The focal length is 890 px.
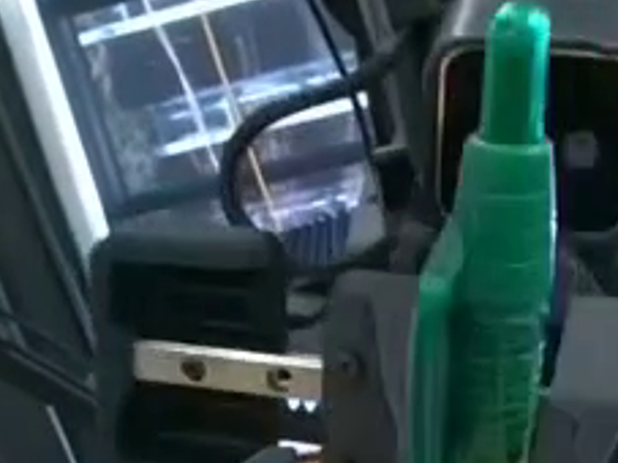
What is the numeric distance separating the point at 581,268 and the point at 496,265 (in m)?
0.09

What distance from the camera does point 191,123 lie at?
3696mm

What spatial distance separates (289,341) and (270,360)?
1.0 centimetres

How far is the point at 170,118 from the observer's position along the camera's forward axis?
146.37 inches

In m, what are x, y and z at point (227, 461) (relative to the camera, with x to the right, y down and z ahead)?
(-0.018, 0.053, 0.199)

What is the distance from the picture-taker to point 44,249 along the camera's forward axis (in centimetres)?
341.1

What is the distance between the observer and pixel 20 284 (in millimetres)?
3330

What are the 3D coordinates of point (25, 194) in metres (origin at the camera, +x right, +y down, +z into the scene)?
(-1.027, -0.123, 3.372)

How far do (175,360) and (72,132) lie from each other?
12.278ft

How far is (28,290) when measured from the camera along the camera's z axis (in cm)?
334.3

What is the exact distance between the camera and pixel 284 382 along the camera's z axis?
0.19 m

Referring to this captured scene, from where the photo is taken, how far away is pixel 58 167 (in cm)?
371.9

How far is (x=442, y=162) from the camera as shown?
19.1 cm
